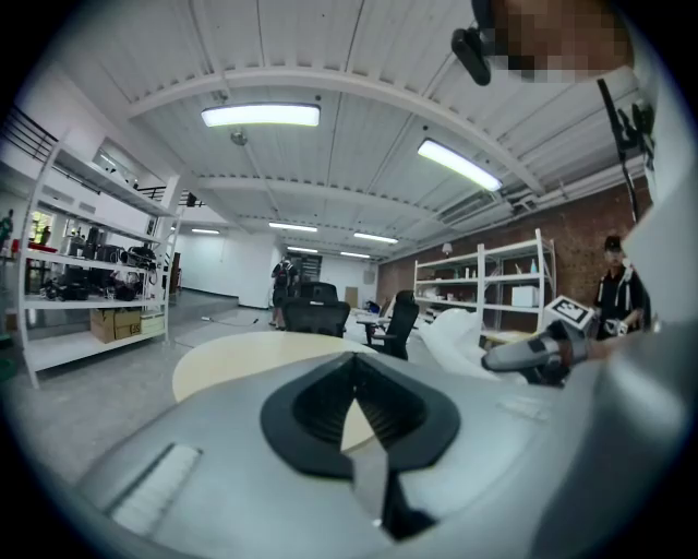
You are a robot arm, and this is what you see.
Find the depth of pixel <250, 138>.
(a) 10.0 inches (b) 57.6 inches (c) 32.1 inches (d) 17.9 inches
b

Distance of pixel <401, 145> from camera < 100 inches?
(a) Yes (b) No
a

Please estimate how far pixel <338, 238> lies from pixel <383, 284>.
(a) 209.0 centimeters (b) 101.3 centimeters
a

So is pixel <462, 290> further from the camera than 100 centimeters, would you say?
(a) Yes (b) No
a

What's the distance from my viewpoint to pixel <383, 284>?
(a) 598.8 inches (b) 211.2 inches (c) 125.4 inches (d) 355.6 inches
b

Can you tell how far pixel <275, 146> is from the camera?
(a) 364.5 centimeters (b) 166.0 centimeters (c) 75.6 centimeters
b

